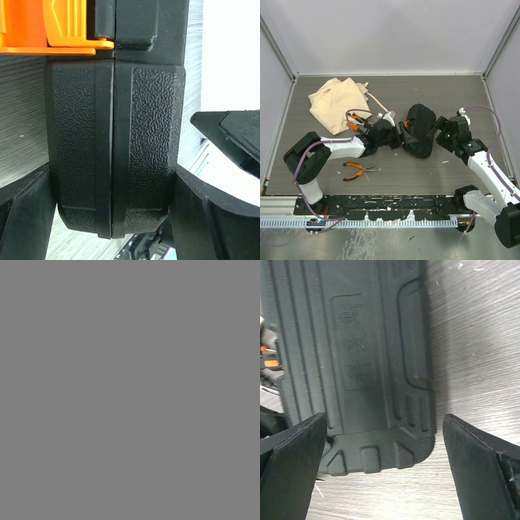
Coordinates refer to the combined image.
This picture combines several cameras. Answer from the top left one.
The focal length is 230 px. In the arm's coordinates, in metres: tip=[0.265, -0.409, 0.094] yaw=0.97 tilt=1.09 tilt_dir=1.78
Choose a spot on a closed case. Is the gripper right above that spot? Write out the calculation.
Closed case: at (114, 127)
Where the gripper would land: (37, 148)
Offset right in the picture ≈ -0.029 m (as if seen from straight overhead; perspective puts the point's pixel right of the landing spot)
Offset up in the picture ≈ 0.030 m
Picture right, in the arm's axes = (cos(yaw), sin(yaw)) = (cos(0.97), sin(0.97)) = (0.565, 0.825)
Picture up, in the arm's axes = (-sin(yaw), cos(yaw)) = (-0.825, 0.565)
Move = offset right * picture right + offset up * picture up = -0.029 * (0.565, 0.825) + 0.030 * (-0.825, 0.565) = (-0.041, -0.007) m
New position = tip + move = (0.265, -0.409) + (-0.041, -0.007) = (0.224, -0.416) m
Length of the move = sqrt((-0.041)^2 + (-0.007)^2) = 0.042 m
Lined up (within 0.02 m)? 0.042 >= 0.02, so no
